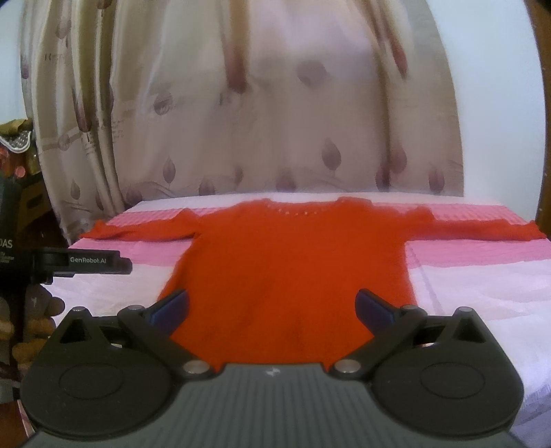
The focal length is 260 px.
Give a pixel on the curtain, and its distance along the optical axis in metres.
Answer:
(276, 121), 0.652 metres

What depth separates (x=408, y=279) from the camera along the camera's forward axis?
1.015 ft

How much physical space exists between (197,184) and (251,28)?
505mm

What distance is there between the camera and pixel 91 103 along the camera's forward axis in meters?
0.63

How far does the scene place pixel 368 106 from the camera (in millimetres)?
586

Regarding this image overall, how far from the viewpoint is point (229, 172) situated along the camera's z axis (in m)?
0.74

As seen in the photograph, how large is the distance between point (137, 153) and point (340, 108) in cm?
63.8

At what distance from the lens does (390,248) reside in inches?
15.04

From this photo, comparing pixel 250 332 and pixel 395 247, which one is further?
pixel 395 247

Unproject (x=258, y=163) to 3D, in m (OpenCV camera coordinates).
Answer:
(-0.046, -0.191, 0.704)

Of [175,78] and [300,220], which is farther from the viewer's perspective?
[175,78]

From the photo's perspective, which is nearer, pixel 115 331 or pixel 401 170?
pixel 115 331

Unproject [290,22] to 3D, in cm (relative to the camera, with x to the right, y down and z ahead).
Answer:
(4.2, -55.2, 51.3)

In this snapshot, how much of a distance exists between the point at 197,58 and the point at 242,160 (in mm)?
346

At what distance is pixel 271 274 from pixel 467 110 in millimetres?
702

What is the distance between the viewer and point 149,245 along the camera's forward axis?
49.6 centimetres

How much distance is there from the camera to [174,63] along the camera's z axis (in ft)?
2.00

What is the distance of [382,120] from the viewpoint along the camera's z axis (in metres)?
0.59
